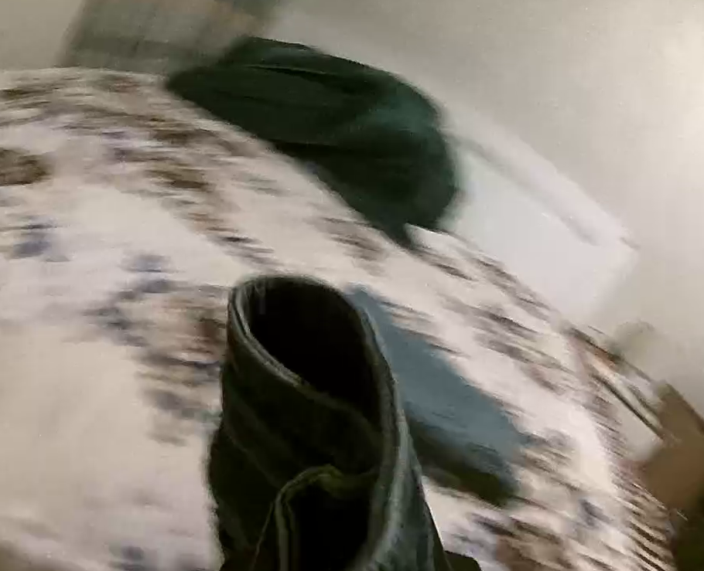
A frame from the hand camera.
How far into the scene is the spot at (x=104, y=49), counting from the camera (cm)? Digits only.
122.1
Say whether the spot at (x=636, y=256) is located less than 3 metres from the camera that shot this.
Yes
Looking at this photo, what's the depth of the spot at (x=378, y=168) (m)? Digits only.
1.221
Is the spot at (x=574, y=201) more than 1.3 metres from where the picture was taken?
Yes
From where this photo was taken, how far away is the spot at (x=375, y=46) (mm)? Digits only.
1822
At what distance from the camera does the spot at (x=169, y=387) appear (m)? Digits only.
0.375
